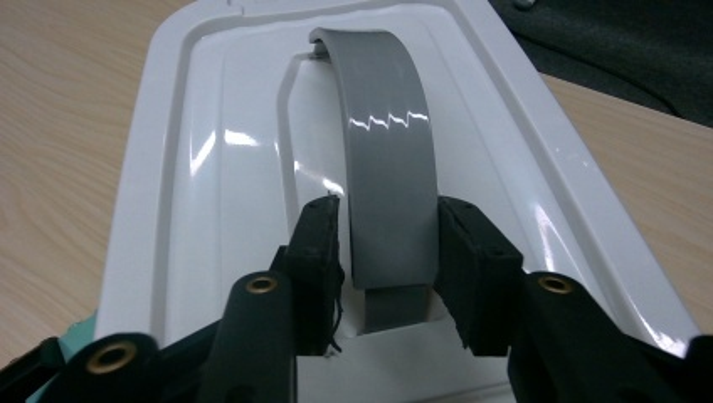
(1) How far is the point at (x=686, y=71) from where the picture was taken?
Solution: 1198 mm
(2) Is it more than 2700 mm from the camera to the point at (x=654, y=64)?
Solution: No
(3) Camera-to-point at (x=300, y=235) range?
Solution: 83 mm
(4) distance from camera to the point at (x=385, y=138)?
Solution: 107 mm
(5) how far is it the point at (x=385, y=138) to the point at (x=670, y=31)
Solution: 1736 mm
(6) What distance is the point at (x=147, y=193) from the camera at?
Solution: 184 mm
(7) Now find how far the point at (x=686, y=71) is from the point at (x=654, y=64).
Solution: 94 mm
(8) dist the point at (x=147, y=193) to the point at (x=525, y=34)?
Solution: 1484 mm
